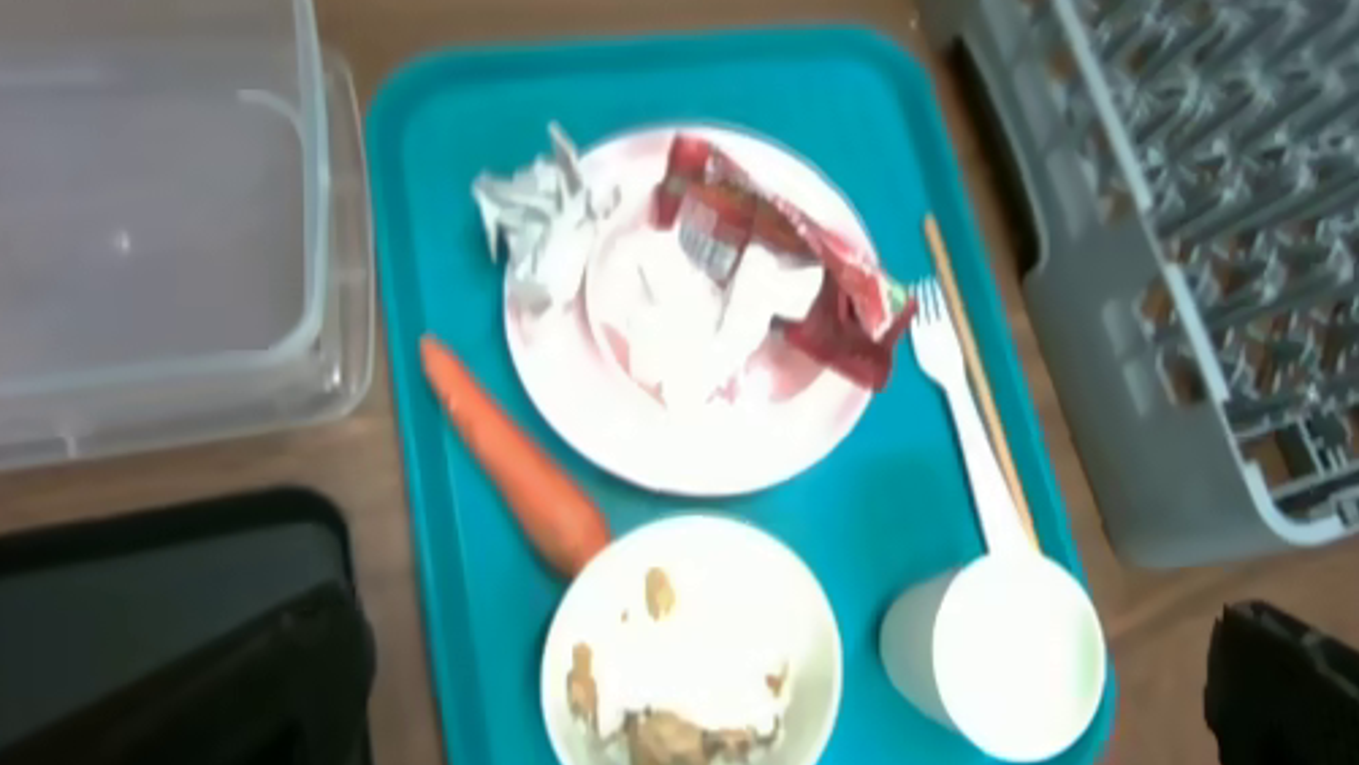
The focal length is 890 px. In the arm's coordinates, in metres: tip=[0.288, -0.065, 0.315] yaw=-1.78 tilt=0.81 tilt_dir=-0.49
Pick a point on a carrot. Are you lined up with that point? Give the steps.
Carrot: at (552, 505)
Where the gripper would land, going straight down: (590, 612)
Offset right in the image: about -0.020 m
Offset up in the image: about 0.043 m
Image right, in the arm's axes = (cos(yaw), sin(yaw)) = (cos(-1.78), sin(-1.78)) = (-0.208, -0.978)
Image up, in the arm's axes = (-sin(yaw), cos(yaw)) = (0.978, -0.208)
Move = offset right * image right + offset up * image up = -0.020 * (-0.208, -0.978) + 0.043 * (0.978, -0.208) = (0.046, 0.011) m
Target = tip + move = (0.288, -0.065) + (0.046, 0.011) = (0.334, -0.054) m
Length of the move = sqrt(0.046^2 + 0.011^2) = 0.047 m
Lined up (within 0.02 m)? 0.047 >= 0.02, so no
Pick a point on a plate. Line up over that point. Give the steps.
Plate: at (755, 440)
Where the gripper would land, going straight down: (590, 612)
Offset right in the image: about 0.070 m
Offset up in the image: about 0.076 m
Image right, in the arm's axes = (cos(yaw), sin(yaw)) = (cos(-1.78), sin(-1.78)) = (-0.208, -0.978)
Image up, in the arm's axes = (-sin(yaw), cos(yaw)) = (0.978, -0.208)
Move = offset right * image right + offset up * image up = 0.070 * (-0.208, -0.978) + 0.076 * (0.978, -0.208) = (0.060, -0.084) m
Target = tip + move = (0.288, -0.065) + (0.060, -0.084) = (0.348, -0.149) m
Length of the move = sqrt(0.060^2 + (-0.084)^2) = 0.103 m
Already lined up (within 0.02 m)? 0.103 >= 0.02, so no
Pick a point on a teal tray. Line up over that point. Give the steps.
Teal tray: at (817, 85)
Where the gripper would land, going straight down: (590, 612)
Offset right in the image: about 0.106 m
Offset up in the image: about 0.285 m
Image right, in the arm's axes = (cos(yaw), sin(yaw)) = (cos(-1.78), sin(-1.78)) = (-0.208, -0.978)
Image up, in the arm's axes = (-sin(yaw), cos(yaw)) = (0.978, -0.208)
Move = offset right * image right + offset up * image up = 0.106 * (-0.208, -0.978) + 0.285 * (0.978, -0.208) = (0.257, -0.163) m
Target = tip + move = (0.288, -0.065) + (0.257, -0.163) = (0.545, -0.228) m
Length of the move = sqrt(0.257^2 + (-0.163)^2) = 0.304 m
Already lined up (within 0.02 m)? 0.304 >= 0.02, so no
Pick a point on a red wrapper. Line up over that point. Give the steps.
Red wrapper: at (731, 218)
Where the gripper would land, going straight down: (590, 612)
Offset right in the image: about 0.047 m
Offset up in the image: about 0.169 m
Image right, in the arm's axes = (cos(yaw), sin(yaw)) = (cos(-1.78), sin(-1.78)) = (-0.208, -0.978)
Image up, in the arm's axes = (-sin(yaw), cos(yaw)) = (0.978, -0.208)
Move = offset right * image right + offset up * image up = 0.047 * (-0.208, -0.978) + 0.169 * (0.978, -0.208) = (0.156, -0.081) m
Target = tip + move = (0.288, -0.065) + (0.156, -0.081) = (0.444, -0.146) m
Length of the move = sqrt(0.156^2 + (-0.081)^2) = 0.176 m
Already lined up (within 0.02 m)? 0.176 >= 0.02, so no
